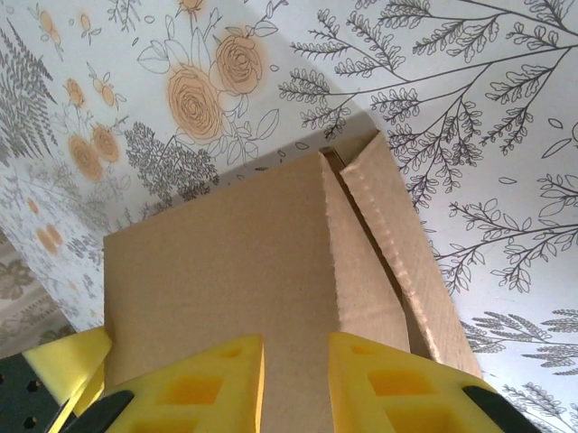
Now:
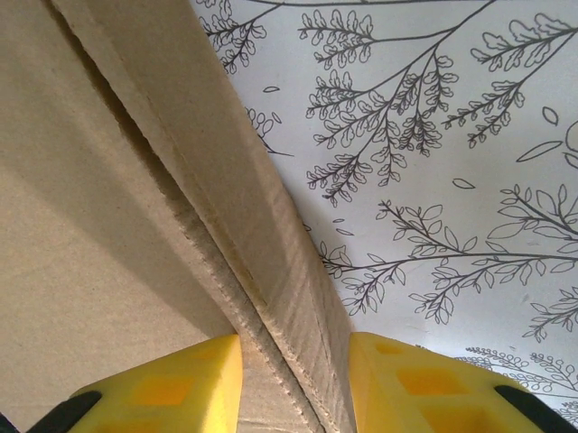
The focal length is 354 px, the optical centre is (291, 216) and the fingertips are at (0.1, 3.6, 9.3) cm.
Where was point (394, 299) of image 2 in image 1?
[479, 277]
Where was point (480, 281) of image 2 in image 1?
[545, 252]
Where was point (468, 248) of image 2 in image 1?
[526, 227]
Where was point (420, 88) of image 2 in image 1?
[458, 124]
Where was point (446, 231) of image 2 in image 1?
[505, 217]
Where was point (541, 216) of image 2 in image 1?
[575, 193]
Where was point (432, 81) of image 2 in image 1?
[464, 118]
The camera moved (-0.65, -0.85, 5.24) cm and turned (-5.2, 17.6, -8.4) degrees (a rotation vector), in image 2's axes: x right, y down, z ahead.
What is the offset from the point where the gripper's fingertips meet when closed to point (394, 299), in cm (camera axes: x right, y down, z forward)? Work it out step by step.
In image 1: (479, 277)
Lens distortion: small
Without the rotation = (479, 277) rotated by (5.2, -17.6, 8.4) degrees = (347, 256)
Parallax in x = 347 - 394 = -47 px
Pixels from centre = 347 - 291 = 56 px
Depth = (focal length * move right - pixels from centre * move ahead) / parallax = (354 * (-0.65) - 56 * 5.24) / (-47) = (-230.1 - 293.44) / (-47) = -523.54 / (-47) = 11.1 cm
Right of the camera = (x - centre x) * depth / focal length = (394 - 291) * 11.1 / 354 = 3.2 cm
Down from the camera = (y - centre y) * depth / focal length = (299 - 216) * 11.1 / 354 = 2.6 cm
Offset = (right, down, depth) - fingertips = (3.2, 2.6, 11.1) - (0.1, 3.6, 9.3) = (3.1, -1.0, 1.8) cm
Between the fingers? no
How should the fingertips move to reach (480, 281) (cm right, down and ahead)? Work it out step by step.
In image 1: (545, 252)
Lens distortion: small
Without the rotation = (545, 252) rotated by (5.2, -17.6, 8.4) degrees = (401, 241)
Parallax in x = 401 - 480 = -79 px
Pixels from centre = 401 - 291 = 110 px
Depth = (focal length * move right - pixels from centre * move ahead) / parallax = (354 * (-0.65) - 110 * 5.24) / (-79) = (-230.1 - 576.4) / (-79) = -806.5 / (-79) = 10.2 cm
Right of the camera = (x - centre x) * depth / focal length = (480 - 291) * 10.2 / 354 = 5.4 cm
Down from the camera = (y - centre y) * depth / focal length = (281 - 216) * 10.2 / 354 = 1.9 cm
Offset = (right, down, depth) - fingertips = (5.4, 1.9, 10.2) - (0.1, 3.6, 9.3) = (5.3, -1.7, 0.9) cm
Between the fingers? no
